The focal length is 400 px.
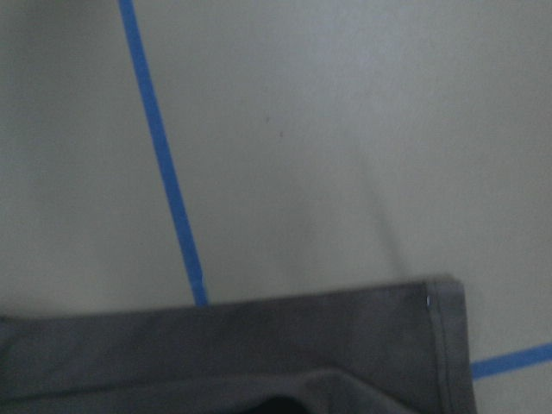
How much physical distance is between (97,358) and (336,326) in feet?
0.505

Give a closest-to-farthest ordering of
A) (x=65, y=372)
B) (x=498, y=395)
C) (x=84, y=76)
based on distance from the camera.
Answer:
(x=498, y=395) → (x=65, y=372) → (x=84, y=76)

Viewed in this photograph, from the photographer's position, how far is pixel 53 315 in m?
0.263

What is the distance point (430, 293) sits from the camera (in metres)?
0.239

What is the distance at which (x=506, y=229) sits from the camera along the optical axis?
0.238m

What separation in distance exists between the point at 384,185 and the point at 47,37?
0.857 ft

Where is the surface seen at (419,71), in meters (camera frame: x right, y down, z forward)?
(0.092, -0.087, 0.257)

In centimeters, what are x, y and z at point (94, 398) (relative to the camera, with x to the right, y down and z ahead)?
(-11.6, 12.2, 25.3)

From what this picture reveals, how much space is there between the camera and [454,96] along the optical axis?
0.253 meters

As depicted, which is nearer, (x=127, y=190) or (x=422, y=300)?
(x=422, y=300)

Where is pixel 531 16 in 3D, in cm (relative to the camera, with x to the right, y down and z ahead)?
(16.5, -12.2, 25.6)

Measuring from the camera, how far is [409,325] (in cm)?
24.0

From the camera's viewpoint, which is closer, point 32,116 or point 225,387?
point 225,387

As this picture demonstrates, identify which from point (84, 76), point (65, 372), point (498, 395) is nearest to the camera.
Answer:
point (498, 395)

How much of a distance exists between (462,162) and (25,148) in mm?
294

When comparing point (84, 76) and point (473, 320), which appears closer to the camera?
point (473, 320)

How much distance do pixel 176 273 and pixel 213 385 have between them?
0.073 meters

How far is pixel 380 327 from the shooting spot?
242mm

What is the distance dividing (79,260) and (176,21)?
178mm

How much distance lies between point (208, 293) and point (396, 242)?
0.122 metres

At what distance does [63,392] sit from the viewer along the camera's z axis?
255 millimetres

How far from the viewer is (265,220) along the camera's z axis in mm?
257

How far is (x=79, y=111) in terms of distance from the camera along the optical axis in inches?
11.01
